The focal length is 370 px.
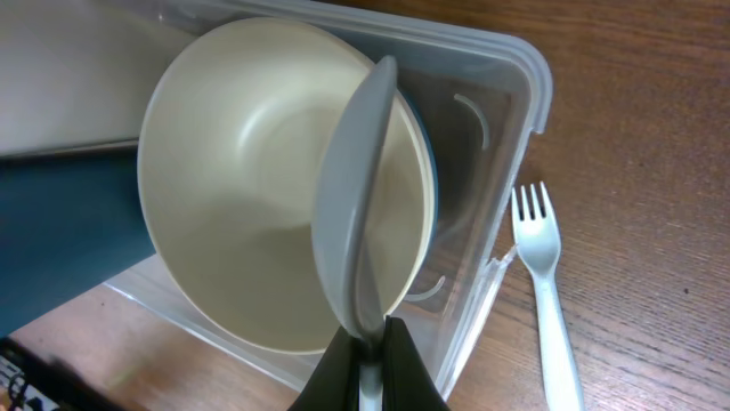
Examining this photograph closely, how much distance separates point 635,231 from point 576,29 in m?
0.118

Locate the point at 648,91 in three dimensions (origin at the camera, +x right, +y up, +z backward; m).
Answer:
(0.153, 0.060, -0.196)

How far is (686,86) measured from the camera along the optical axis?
189 millimetres

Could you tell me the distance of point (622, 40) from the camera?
0.196 meters

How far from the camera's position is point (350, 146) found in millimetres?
83

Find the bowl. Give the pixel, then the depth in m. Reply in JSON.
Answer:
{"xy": [238, 182], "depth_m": 0.255}

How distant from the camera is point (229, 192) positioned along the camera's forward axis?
25.3cm

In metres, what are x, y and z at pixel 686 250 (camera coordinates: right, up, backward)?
(0.179, -0.026, -0.202)

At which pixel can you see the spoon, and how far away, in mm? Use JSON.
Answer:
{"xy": [355, 195], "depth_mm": 84}

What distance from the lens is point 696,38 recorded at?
0.185 meters

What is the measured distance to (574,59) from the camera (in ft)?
0.675

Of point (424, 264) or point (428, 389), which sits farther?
point (424, 264)

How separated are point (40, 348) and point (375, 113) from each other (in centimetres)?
64.2

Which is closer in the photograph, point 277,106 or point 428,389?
point 428,389

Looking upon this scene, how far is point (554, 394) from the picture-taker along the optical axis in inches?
9.61

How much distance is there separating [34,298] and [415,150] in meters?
0.205

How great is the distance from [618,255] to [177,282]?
10.19 inches

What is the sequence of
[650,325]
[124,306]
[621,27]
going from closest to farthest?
[621,27] < [650,325] < [124,306]

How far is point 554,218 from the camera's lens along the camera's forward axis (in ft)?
0.727
